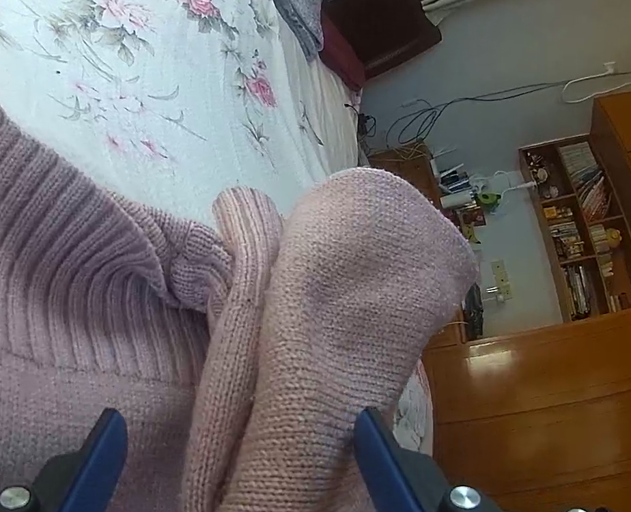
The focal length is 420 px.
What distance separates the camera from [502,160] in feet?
8.631

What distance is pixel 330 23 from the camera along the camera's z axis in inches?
55.45

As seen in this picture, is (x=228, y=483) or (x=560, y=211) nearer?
(x=228, y=483)

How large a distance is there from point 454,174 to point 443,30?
3.543ft

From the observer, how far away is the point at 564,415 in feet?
5.227

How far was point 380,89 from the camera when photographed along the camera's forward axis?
2.062 m

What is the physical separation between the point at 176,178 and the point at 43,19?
248mm

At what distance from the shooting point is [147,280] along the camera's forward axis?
0.486ft

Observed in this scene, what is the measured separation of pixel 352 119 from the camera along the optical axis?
1473 mm

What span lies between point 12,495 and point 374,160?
2.574 metres

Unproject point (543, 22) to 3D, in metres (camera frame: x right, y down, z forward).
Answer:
(1.171, -1.171, 1.611)

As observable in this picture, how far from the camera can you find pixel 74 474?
69 mm

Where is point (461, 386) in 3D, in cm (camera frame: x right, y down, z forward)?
(72.1, 59.9, 186.9)

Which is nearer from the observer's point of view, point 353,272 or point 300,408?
point 300,408

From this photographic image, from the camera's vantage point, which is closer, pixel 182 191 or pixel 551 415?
pixel 182 191

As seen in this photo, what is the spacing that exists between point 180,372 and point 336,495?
2.88 inches

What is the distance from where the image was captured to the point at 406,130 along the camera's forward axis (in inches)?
92.56

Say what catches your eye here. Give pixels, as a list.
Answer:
- wooden wardrobe [614,397]
